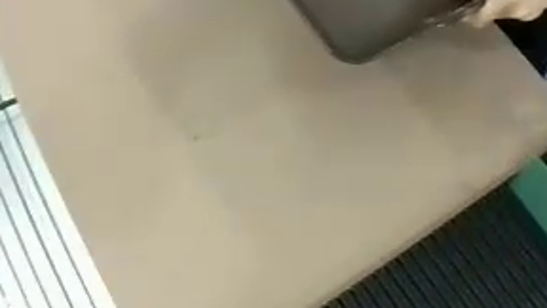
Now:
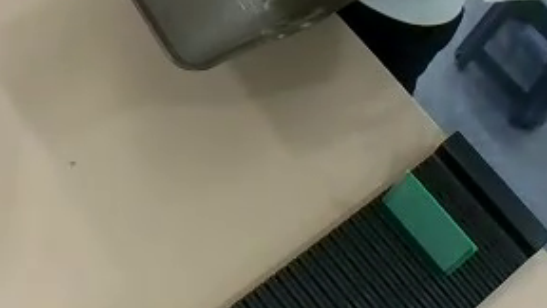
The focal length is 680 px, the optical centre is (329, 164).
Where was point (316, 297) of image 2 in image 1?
[436, 282]
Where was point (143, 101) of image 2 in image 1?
[268, 77]
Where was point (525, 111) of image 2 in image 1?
out of view
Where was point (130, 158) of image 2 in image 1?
[253, 135]
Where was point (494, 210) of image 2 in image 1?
out of view
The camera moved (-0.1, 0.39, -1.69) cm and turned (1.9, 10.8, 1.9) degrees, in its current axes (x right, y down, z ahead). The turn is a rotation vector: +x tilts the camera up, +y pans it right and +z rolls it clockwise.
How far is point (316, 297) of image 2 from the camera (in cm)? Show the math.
Same point in image 1: (436, 282)
Lens distortion: small
With the camera's turn undone = (436, 282) rotated by (-1.9, -10.8, -1.9) degrees = (311, 302)
Shift in x = 311 - 316 = -5 px, too small to triangulate
Depth: about 75.9 cm
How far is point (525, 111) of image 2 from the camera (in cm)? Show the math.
Same point in image 1: out of view, so can't triangulate
Depth: about 184.6 cm
